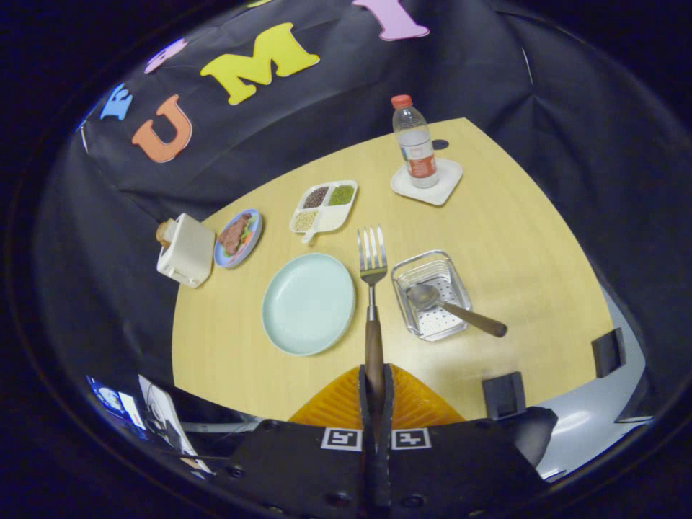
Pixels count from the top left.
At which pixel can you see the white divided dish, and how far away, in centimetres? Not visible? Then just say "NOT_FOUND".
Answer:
(324, 207), 52 cm
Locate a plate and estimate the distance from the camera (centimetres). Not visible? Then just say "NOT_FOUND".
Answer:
(308, 303), 42 cm
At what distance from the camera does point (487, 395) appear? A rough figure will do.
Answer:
19 cm
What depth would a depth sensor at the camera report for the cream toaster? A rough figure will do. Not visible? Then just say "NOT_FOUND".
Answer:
56 cm
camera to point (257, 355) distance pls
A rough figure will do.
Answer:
41 cm
